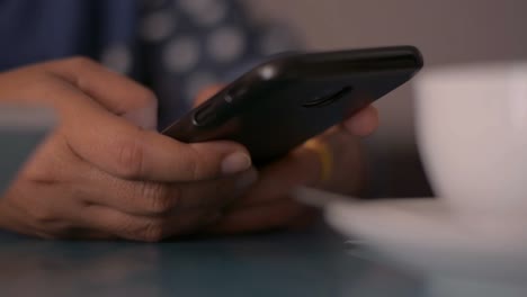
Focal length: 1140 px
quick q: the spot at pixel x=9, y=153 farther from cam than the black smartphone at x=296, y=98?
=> Nope
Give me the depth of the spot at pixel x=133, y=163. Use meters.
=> 0.442 meters
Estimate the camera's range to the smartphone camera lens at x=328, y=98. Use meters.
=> 0.427 meters
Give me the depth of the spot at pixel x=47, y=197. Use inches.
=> 19.1 inches
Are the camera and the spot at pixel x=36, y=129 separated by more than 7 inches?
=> Yep
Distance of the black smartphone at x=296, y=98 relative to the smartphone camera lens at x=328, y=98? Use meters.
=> 0.027 meters
